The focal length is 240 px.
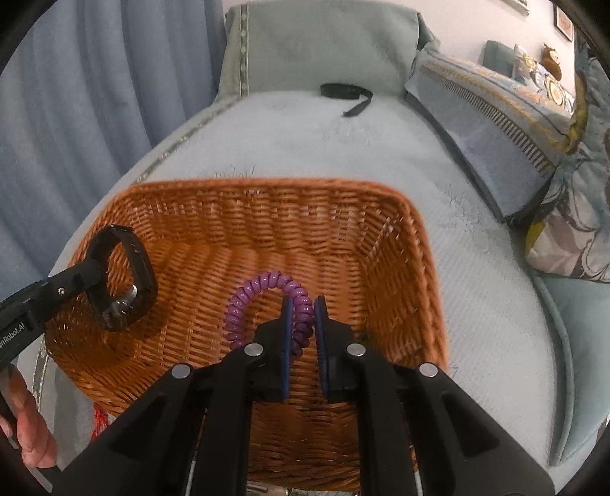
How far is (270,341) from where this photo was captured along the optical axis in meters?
0.085

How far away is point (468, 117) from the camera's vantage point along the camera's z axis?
361 millimetres

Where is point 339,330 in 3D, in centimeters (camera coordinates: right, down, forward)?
(1.5, 3.4, 9.2)

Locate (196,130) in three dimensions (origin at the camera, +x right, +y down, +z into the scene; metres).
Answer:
(-0.273, -0.297, 0.496)

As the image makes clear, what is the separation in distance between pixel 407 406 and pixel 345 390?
0.023 meters

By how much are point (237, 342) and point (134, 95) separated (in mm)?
692

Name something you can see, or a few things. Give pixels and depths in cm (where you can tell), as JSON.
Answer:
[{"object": "purple spiral coil bracelet", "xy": [259, 286]}, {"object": "black band", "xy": [343, 91]}, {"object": "brown wicker basket", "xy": [381, 244], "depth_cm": 17.6}]

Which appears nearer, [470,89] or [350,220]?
[350,220]

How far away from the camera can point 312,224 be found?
7.48 inches

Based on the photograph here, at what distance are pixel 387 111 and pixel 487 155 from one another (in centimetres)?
34.8

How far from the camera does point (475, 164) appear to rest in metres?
0.326

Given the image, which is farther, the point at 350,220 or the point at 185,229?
the point at 185,229

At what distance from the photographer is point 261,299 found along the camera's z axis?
16.7 centimetres

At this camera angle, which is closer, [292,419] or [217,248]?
[292,419]

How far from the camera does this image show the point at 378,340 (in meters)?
0.140

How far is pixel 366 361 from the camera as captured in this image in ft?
0.229

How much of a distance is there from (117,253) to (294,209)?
187mm

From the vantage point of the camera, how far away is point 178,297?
6.78 inches
